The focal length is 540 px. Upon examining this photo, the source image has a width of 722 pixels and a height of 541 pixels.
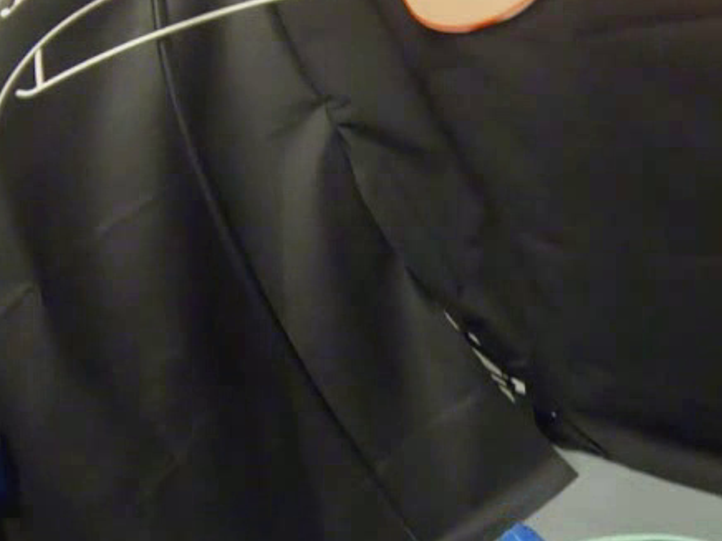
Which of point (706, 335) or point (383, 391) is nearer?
point (706, 335)

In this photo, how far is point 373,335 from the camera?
3.318 ft

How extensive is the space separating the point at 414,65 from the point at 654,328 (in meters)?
0.673

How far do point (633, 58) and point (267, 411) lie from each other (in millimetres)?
840

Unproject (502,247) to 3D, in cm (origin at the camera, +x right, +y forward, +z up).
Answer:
(24.3, 89.9, 4.7)

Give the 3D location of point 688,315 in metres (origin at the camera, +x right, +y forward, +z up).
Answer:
(0.471, 0.661, -0.065)

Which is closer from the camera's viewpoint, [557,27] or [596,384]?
[557,27]

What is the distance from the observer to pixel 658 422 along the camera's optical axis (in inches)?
30.67

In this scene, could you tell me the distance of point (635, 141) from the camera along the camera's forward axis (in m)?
0.633

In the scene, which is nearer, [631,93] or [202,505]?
[631,93]

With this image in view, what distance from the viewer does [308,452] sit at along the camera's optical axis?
92.1 cm

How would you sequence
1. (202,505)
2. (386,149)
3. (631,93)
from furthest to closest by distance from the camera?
(386,149) → (202,505) → (631,93)

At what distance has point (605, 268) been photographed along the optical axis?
0.747 meters

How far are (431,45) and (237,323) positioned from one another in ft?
2.011

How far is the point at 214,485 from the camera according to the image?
33.10 inches

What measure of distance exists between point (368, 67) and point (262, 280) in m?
0.475

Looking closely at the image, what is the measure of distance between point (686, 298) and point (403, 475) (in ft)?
2.068

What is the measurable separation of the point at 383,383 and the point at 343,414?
0.338 feet

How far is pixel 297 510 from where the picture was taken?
0.894 m

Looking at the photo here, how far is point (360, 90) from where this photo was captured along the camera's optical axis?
0.987 metres

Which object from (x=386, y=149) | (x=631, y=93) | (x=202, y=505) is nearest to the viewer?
(x=631, y=93)

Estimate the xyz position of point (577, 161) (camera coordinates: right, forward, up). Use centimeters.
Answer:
(29.9, 71.6, 18.9)

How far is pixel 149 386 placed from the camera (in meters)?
0.834
